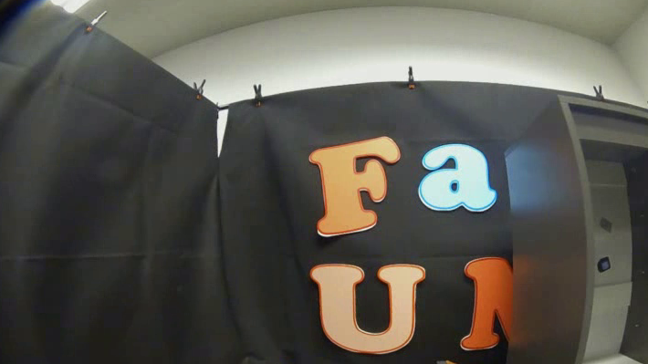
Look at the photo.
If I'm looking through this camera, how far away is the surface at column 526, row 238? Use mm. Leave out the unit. 495
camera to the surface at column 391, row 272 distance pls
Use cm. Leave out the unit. 76.0
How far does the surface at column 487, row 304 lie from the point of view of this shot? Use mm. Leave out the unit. 638
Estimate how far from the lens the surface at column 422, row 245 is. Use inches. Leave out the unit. 29.9
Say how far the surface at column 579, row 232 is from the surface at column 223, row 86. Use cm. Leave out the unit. 183.7
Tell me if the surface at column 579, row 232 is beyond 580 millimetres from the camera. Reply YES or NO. NO
